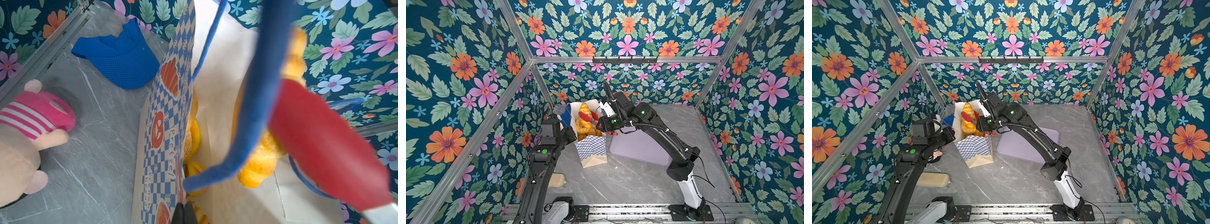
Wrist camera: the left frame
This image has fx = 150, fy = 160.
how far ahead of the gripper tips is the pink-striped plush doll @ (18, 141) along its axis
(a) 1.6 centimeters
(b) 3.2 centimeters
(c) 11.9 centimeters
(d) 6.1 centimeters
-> c
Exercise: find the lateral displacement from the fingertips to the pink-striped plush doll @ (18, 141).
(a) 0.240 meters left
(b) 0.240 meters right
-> a
